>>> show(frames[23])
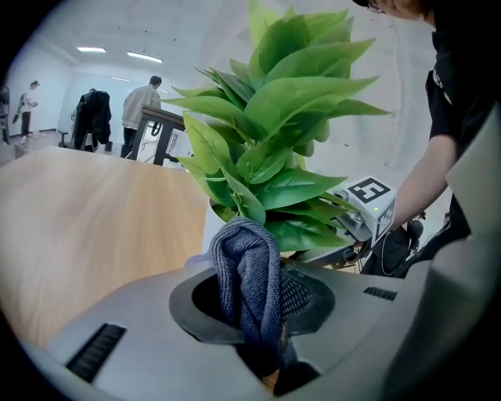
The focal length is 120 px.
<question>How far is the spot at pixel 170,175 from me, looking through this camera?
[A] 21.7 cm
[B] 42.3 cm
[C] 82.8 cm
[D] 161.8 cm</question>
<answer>[B] 42.3 cm</answer>
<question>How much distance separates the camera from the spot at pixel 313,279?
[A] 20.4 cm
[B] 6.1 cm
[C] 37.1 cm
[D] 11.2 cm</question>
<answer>[B] 6.1 cm</answer>
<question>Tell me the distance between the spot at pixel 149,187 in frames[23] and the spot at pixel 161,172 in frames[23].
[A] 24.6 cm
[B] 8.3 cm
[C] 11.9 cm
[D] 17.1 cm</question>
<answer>[D] 17.1 cm</answer>
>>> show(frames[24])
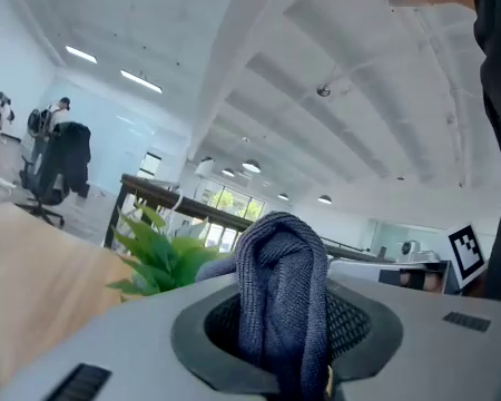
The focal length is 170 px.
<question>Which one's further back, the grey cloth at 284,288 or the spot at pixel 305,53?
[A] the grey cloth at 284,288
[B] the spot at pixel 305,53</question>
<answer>[B] the spot at pixel 305,53</answer>
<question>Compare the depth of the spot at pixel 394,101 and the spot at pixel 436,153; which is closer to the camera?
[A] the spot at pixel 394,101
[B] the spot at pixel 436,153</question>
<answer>[A] the spot at pixel 394,101</answer>
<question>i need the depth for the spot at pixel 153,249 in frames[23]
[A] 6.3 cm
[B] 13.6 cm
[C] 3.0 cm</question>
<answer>[B] 13.6 cm</answer>
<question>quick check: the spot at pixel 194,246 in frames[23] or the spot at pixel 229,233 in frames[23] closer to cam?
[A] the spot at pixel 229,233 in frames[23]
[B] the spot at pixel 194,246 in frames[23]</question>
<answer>[A] the spot at pixel 229,233 in frames[23]</answer>
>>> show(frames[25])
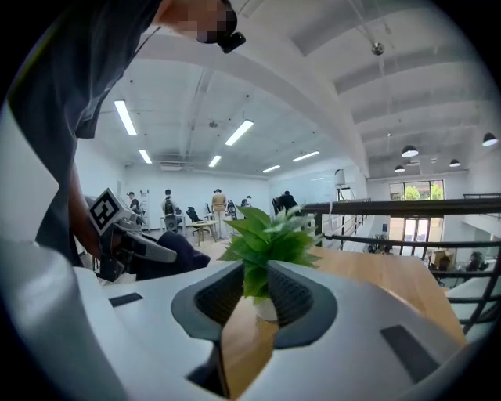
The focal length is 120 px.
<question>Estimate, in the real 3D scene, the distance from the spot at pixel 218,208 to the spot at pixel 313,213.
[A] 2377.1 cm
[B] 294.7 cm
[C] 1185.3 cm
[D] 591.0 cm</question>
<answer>[B] 294.7 cm</answer>
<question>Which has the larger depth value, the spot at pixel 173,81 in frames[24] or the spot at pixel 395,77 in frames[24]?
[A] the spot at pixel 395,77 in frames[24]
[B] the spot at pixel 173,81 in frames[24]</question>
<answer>[B] the spot at pixel 173,81 in frames[24]</answer>
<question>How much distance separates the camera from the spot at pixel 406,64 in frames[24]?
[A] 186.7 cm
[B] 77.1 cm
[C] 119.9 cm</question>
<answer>[C] 119.9 cm</answer>
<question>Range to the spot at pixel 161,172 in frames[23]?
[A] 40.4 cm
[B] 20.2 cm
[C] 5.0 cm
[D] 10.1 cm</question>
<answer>[A] 40.4 cm</answer>
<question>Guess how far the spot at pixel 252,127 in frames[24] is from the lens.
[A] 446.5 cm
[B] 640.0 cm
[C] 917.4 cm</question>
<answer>[A] 446.5 cm</answer>
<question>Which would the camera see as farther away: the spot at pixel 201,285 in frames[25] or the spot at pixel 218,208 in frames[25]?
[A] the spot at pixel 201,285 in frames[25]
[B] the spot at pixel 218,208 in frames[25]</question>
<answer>[B] the spot at pixel 218,208 in frames[25]</answer>
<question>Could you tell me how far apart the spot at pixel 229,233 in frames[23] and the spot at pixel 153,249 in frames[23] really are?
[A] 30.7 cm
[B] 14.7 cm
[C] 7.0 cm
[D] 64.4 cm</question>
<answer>[B] 14.7 cm</answer>
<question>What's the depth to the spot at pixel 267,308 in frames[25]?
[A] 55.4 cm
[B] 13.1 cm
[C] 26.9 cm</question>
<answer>[C] 26.9 cm</answer>
